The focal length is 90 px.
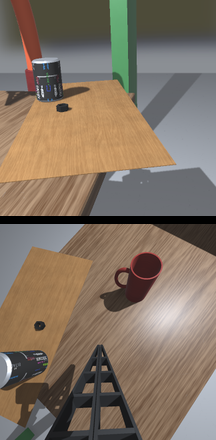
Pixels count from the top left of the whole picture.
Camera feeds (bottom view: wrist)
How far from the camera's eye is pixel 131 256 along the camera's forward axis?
0.325 metres

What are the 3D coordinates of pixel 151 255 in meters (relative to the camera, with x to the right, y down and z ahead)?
(0.100, -0.174, 0.207)

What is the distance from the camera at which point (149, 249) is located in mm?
324

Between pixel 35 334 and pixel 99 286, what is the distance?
268mm

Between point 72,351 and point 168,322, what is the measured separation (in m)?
0.312

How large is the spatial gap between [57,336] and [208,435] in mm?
1661

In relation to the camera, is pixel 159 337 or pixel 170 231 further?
pixel 170 231

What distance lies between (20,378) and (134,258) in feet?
1.223

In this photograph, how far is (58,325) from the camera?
0.988 ft

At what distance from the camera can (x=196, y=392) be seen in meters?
0.247

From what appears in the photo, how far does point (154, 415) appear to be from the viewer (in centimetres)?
24.4

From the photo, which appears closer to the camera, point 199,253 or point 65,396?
point 65,396

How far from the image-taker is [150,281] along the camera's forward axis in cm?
20.3

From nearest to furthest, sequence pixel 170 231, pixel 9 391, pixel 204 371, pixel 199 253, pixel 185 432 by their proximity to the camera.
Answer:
pixel 204 371, pixel 9 391, pixel 199 253, pixel 170 231, pixel 185 432

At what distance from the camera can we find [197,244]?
315 mm

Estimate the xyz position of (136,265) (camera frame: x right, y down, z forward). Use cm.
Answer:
(7.3, -17.0, 23.2)

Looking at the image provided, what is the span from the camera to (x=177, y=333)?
0.273 m
